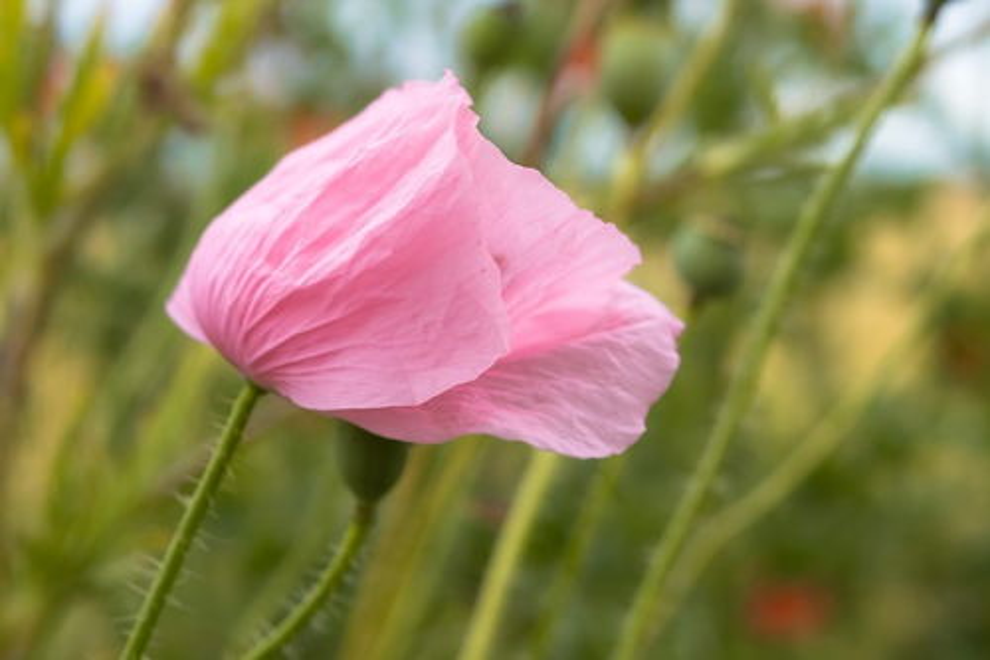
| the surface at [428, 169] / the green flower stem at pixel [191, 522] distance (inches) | 2 |
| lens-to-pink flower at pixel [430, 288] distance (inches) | 10 |
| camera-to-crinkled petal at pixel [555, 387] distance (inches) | 11 |
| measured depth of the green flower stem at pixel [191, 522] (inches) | 10 |
